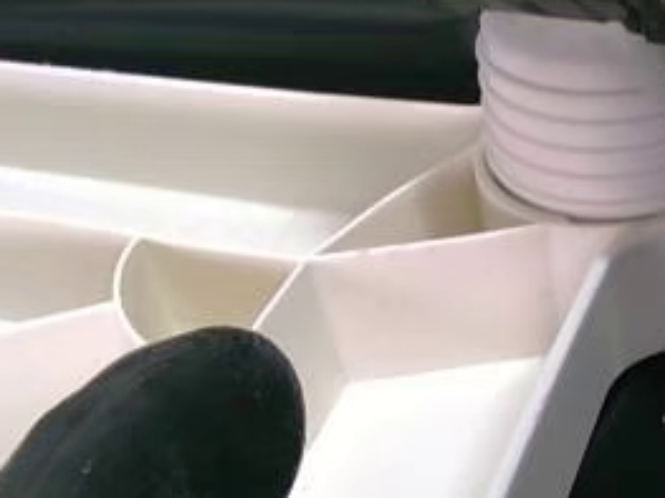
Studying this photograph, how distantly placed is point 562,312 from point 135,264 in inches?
3.39

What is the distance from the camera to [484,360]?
0.214 meters

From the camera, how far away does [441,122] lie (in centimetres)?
24.4

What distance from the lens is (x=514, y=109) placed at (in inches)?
7.57

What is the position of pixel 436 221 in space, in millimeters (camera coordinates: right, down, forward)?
(24, -6, 231)

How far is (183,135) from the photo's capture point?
0.921ft

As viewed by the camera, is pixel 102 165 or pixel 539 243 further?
pixel 102 165

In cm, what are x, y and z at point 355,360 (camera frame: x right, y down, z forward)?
(0.5, 2.3, 21.7)

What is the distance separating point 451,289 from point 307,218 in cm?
7.2

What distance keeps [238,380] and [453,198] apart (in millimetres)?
146

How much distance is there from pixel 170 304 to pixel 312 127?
0.064 metres

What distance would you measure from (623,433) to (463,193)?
0.210 ft

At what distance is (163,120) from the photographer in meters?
0.281

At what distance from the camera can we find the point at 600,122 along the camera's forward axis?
18.2 cm

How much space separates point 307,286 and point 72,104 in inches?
4.68

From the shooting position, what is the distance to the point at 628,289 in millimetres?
202

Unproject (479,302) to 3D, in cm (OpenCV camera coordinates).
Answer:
(3.0, 1.1, 20.8)

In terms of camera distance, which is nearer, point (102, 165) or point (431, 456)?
point (431, 456)

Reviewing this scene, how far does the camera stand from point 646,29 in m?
0.136

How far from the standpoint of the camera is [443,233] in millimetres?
232
